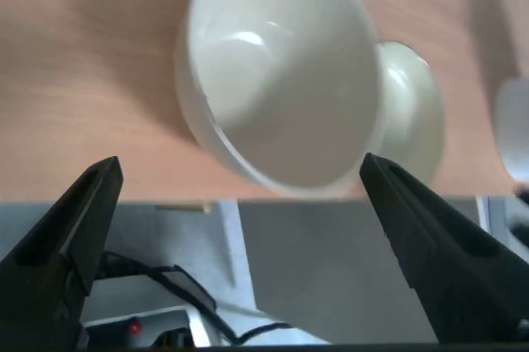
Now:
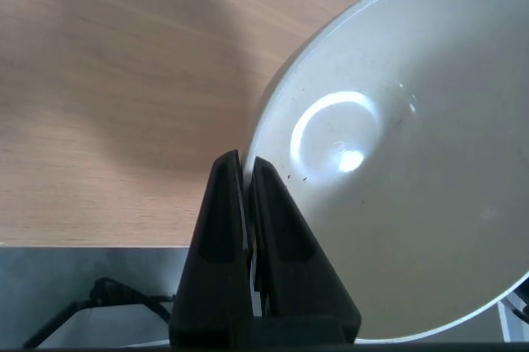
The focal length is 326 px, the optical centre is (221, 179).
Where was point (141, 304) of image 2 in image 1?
[144, 275]
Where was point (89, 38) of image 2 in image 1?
out of view
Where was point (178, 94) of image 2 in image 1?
[164, 50]
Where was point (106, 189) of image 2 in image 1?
[98, 146]
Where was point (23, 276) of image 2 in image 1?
hidden
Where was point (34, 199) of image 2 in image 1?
[27, 157]
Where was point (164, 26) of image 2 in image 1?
out of view
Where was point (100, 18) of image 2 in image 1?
out of view
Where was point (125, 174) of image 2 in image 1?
[115, 131]
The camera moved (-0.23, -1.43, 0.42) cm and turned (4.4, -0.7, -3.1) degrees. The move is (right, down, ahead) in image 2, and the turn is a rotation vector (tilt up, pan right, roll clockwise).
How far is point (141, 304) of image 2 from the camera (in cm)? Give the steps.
Match in image 1: (144, 275)
Lens distortion: small
Without the rotation = (144, 275) rotated by (-4.4, 0.7, 3.1) degrees = (140, 298)
Disparity in y = 298 - 304 = -6 px, too small to triangulate
Estimated depth ~ 74.8 cm
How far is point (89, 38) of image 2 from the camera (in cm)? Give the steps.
Match in image 1: out of view, so can't triangulate
Estimated depth ~ 18.8 cm
